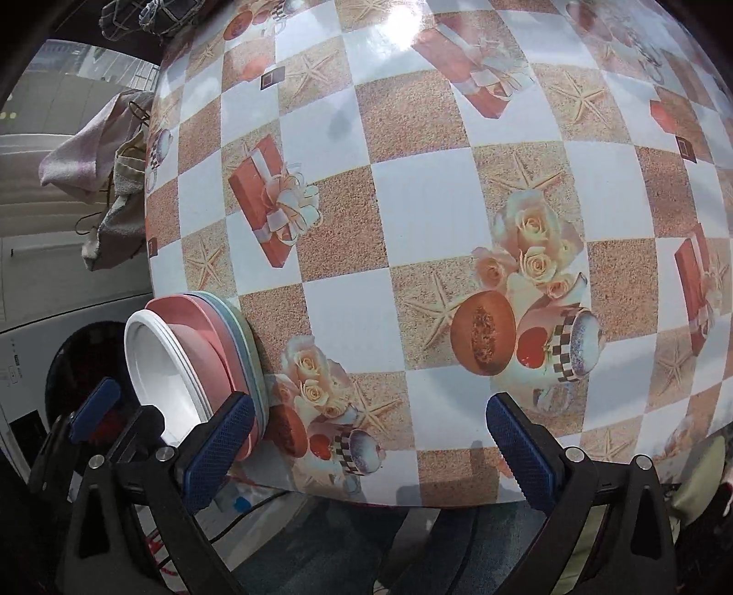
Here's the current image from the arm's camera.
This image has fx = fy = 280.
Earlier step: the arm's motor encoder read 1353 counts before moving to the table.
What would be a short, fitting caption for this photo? Robot grippers over a patterned tablecloth
Of the two, the bowls at [155, 366] and the point at [495, 196], which one is farther back? Tell me briefly. That would be the bowls at [155, 366].
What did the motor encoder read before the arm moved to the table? 1353 counts
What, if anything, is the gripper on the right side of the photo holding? The gripper on the right is not holding anything.
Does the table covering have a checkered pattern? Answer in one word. Yes
